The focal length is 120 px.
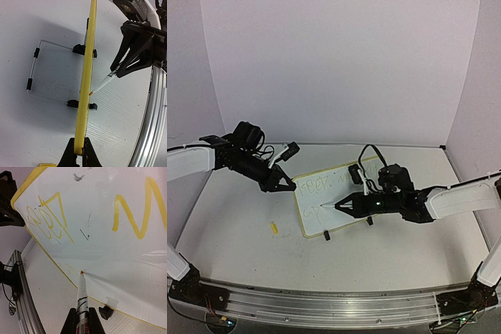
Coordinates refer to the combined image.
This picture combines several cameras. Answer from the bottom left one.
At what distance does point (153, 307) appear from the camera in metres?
0.104

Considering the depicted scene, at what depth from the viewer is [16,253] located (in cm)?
60.2

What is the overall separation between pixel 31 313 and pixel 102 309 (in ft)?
0.827

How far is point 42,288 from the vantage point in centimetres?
36.2

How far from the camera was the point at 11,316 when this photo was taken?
1.326ft

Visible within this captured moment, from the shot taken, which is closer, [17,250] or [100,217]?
[100,217]

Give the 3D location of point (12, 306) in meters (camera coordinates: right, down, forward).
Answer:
(-0.300, 0.234, 0.419)

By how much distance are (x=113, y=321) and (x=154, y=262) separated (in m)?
0.179

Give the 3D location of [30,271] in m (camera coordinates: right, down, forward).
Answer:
(-0.212, 0.082, 0.457)

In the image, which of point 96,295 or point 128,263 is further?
point 96,295

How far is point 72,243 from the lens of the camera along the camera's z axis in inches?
4.18

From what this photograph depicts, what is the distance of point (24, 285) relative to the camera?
43.4 centimetres

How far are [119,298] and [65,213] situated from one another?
116 millimetres

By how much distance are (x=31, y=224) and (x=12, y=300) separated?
17.83 inches

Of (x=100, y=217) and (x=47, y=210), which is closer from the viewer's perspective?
(x=100, y=217)

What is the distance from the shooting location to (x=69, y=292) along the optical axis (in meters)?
0.288

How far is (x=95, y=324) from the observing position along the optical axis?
6.8 cm

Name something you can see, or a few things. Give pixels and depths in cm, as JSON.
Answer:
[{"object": "whiteboard", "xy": [114, 257], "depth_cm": 8.4}, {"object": "marker", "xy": [82, 300], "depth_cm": 9.9}]
